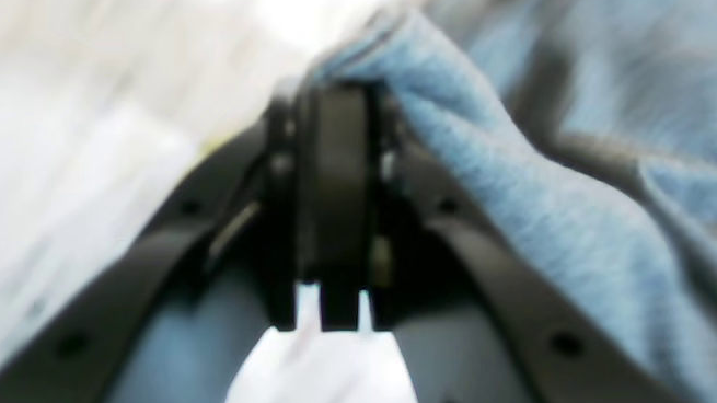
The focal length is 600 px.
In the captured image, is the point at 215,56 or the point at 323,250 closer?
the point at 323,250

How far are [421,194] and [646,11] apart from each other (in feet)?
0.619

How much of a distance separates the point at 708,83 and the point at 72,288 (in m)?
0.250

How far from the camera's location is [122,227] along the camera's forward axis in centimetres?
20.7

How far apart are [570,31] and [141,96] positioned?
161mm

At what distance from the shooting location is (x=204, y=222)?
8.4cm

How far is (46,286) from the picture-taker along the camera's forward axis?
0.656ft

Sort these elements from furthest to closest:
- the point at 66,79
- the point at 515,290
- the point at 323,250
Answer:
1. the point at 66,79
2. the point at 323,250
3. the point at 515,290

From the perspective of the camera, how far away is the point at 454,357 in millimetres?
81

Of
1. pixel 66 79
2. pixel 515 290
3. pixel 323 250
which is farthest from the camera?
pixel 66 79

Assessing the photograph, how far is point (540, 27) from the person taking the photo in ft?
0.747

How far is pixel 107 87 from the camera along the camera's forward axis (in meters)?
0.202

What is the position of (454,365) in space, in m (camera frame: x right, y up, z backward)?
(0.013, -0.021, -0.082)

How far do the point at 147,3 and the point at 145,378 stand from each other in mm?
173

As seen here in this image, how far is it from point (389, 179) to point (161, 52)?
0.143 m

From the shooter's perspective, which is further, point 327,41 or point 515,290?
point 327,41

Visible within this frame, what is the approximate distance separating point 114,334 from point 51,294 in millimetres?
158

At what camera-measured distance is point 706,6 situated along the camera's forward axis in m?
0.239

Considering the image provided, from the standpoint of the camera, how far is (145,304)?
0.226 feet

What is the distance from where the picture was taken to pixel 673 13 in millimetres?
235

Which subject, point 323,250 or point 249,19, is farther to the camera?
point 249,19

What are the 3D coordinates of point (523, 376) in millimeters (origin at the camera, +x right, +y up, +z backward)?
(16, -17, -62)

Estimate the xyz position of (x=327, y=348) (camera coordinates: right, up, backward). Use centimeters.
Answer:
(-1.2, -5.6, -23.5)
